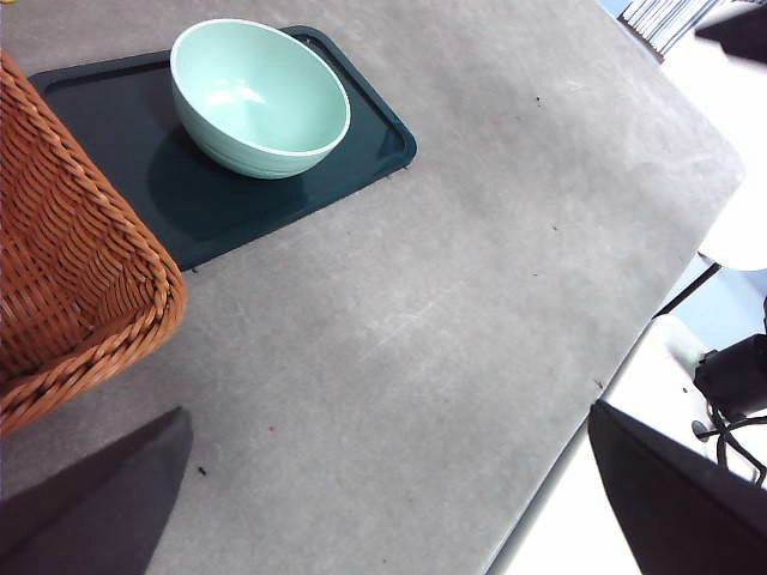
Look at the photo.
> If air were blown at the dark tray at <204, 210> from the outside inward toward the photo's middle, which way would the dark tray at <204, 210> be pushed, right or left?
Right.
> To get the dark tray at <204, 210> out of the picture by the longest sideways route, do I slide it left or right?
Right.
> Sweeping sideways from the photo's centre, which direction gets you to the edge without ever passing the bowl at <261, 104>, left or right?
Right.
